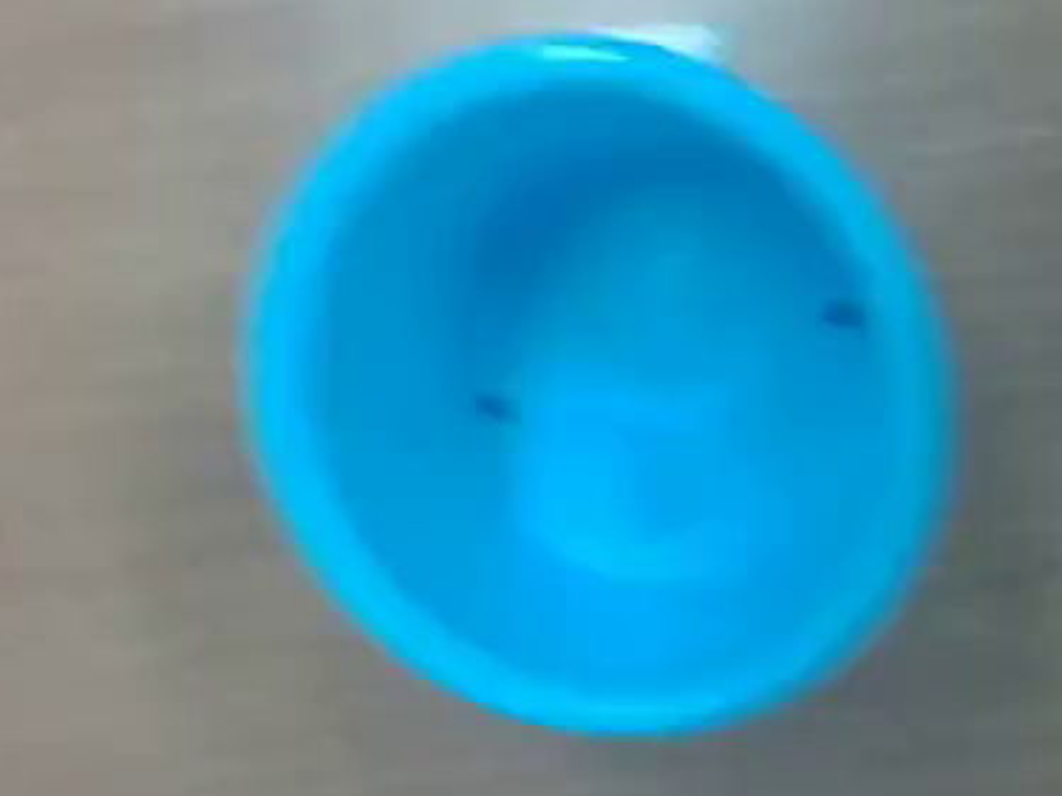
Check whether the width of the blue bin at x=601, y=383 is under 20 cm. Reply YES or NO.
YES
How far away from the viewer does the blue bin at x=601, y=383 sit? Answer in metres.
0.318 m
